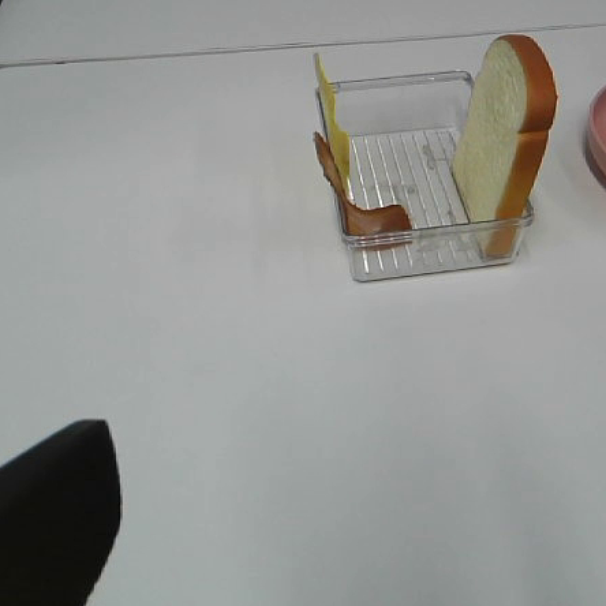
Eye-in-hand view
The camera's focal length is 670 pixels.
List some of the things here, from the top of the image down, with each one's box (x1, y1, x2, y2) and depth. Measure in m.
bread slice: [452, 34, 557, 221], 0.457 m
yellow cheese slice: [314, 53, 349, 184], 0.518 m
clear wire basket: [332, 71, 534, 281], 0.602 m

